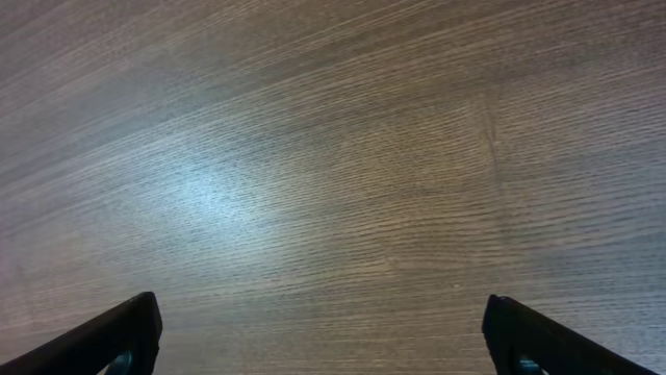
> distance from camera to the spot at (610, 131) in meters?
0.186 m.
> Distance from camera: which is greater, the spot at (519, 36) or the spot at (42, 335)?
The spot at (42, 335).
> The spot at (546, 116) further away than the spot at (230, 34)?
No.
